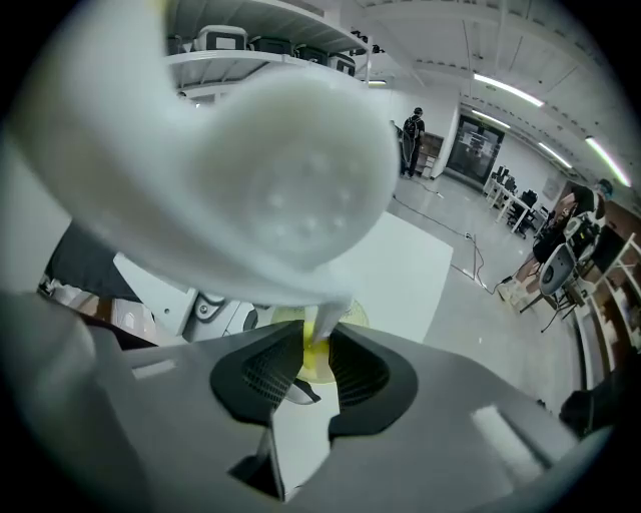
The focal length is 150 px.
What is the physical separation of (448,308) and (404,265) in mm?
1175

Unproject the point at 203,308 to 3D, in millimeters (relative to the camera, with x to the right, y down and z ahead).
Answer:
(-88, 43, 93)

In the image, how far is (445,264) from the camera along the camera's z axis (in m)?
0.296

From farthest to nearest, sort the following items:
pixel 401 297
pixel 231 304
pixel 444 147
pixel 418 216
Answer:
pixel 444 147
pixel 418 216
pixel 401 297
pixel 231 304

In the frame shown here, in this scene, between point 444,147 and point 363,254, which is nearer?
point 363,254

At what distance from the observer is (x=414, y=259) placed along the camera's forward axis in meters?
0.312

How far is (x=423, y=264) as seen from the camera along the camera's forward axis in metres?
0.300

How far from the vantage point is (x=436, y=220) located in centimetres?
195.5

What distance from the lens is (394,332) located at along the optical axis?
202 millimetres

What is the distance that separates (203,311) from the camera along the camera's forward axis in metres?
0.092

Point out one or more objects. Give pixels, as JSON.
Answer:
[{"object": "cup", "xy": [323, 354]}, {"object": "white handle", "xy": [251, 179]}]

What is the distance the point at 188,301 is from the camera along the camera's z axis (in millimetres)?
81

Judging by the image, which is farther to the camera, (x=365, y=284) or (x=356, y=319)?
(x=365, y=284)

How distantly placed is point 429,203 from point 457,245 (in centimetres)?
113.2

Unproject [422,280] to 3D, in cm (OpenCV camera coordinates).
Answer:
(20.6, 6.0, 27.0)

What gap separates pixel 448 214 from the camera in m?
2.111

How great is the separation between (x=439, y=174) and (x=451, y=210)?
272.1cm

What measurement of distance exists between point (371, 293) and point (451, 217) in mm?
2844
